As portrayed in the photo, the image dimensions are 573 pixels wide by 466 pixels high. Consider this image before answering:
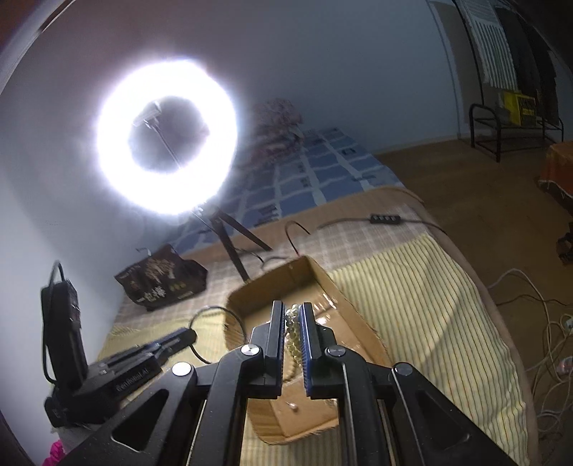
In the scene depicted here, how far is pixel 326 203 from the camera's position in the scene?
0.600 metres

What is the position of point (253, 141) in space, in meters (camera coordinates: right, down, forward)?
(-0.180, -0.552, 1.026)

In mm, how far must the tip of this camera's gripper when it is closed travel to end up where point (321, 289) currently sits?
259

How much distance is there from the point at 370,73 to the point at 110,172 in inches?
65.98

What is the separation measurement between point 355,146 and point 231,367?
3.551ft

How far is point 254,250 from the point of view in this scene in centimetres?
56.3

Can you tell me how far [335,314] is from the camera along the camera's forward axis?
1.102 ft

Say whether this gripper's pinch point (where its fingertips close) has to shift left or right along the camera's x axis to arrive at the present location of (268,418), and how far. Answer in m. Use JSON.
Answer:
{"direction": "left", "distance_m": 0.028}

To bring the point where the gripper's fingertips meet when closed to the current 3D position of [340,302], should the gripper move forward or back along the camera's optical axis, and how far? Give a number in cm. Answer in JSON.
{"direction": "forward", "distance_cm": 18.4}

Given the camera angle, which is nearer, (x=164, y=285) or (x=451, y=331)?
(x=451, y=331)

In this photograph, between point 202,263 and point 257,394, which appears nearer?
point 257,394

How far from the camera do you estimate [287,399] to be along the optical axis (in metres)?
0.255

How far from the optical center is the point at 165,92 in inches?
9.73

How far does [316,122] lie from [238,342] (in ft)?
5.089

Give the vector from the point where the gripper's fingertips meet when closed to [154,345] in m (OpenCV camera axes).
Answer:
(-0.135, 0.059, 0.046)

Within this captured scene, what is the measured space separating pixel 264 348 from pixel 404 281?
0.319 meters

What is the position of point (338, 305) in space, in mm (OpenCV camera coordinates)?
(78, 87, 330)

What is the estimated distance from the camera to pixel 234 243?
2.045 ft

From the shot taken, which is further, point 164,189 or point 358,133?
point 358,133

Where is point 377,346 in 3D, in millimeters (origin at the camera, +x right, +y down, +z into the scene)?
(107, 117, 232)

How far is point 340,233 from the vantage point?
1.593 ft

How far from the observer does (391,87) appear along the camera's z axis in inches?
46.72

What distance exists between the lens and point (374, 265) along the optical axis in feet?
1.241

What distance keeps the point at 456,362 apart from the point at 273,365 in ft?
0.944

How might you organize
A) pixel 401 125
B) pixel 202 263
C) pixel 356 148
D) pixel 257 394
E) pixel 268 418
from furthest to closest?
pixel 401 125, pixel 356 148, pixel 202 263, pixel 268 418, pixel 257 394

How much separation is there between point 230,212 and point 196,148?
517mm

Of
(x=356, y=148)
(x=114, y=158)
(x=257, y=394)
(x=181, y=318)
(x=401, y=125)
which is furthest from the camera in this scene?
(x=401, y=125)
